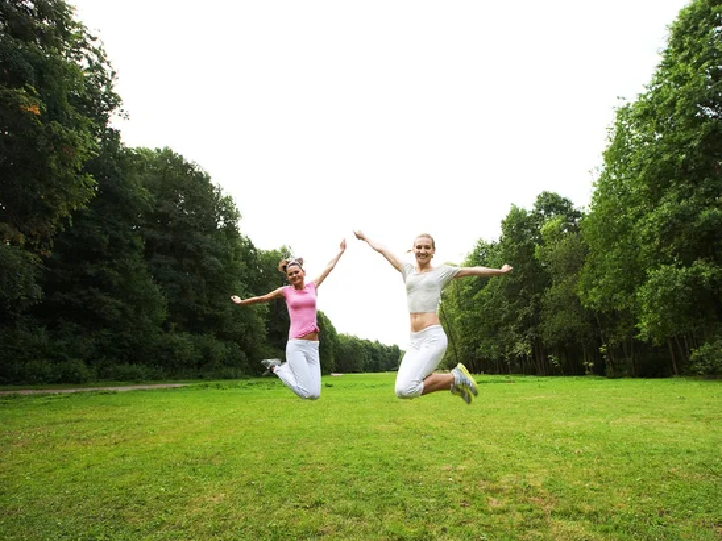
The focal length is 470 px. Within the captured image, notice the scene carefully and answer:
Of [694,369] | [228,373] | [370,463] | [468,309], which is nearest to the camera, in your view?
[370,463]

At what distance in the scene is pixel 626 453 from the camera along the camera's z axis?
364 inches

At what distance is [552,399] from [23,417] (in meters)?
18.8

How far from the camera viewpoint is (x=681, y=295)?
21762 mm

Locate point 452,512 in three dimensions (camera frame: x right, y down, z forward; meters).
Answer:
(1.27, 3.37, 6.52)

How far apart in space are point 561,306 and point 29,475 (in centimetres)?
3892

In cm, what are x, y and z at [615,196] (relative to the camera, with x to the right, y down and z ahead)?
(1548, -448, 2829)

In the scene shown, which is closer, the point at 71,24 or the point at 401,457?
the point at 401,457

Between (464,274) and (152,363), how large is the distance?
106 feet

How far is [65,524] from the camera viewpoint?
6.38m

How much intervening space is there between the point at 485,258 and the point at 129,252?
37290 millimetres

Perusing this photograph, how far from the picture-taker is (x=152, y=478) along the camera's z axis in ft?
27.3

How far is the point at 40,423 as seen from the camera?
1341 centimetres

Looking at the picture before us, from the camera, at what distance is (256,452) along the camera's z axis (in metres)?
10.3

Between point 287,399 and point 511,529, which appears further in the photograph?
point 287,399

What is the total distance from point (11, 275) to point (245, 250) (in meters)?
38.2

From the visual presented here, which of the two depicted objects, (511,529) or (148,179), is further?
(148,179)

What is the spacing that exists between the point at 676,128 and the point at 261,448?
2425 cm

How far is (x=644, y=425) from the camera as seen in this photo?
11961 mm

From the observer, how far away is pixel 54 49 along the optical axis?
18.8 meters

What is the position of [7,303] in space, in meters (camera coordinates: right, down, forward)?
(-17.00, 1.58, 22.85)

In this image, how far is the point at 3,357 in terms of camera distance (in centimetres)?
2253

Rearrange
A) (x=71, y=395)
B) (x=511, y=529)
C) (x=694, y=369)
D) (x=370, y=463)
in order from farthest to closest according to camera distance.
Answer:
(x=694, y=369)
(x=71, y=395)
(x=370, y=463)
(x=511, y=529)
